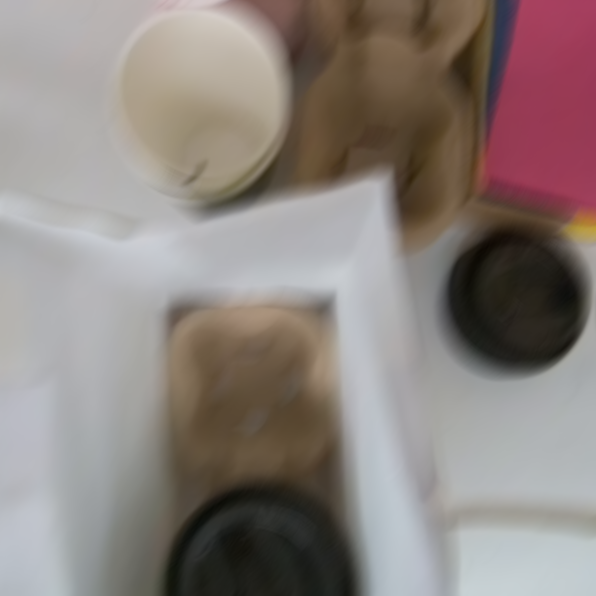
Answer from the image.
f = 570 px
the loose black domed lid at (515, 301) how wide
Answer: 8.8 cm
